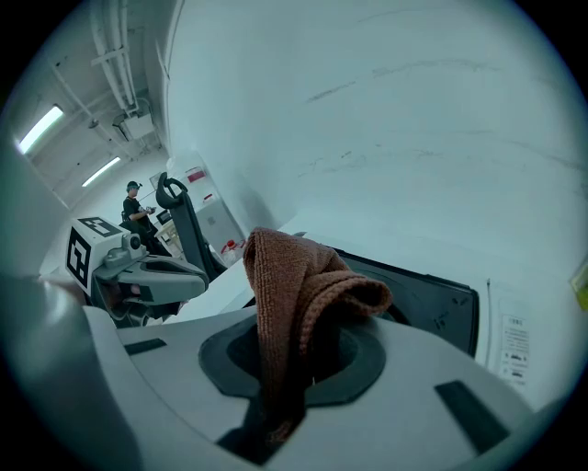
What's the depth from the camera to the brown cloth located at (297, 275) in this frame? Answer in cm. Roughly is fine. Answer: 8 cm.
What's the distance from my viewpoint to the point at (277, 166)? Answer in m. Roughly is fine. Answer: 0.43 m.
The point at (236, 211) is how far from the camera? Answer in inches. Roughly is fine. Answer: 40 in.
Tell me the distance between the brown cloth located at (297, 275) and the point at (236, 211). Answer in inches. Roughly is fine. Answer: 42 in.
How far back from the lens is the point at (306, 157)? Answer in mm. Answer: 334 mm.
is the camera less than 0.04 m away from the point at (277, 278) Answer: No.
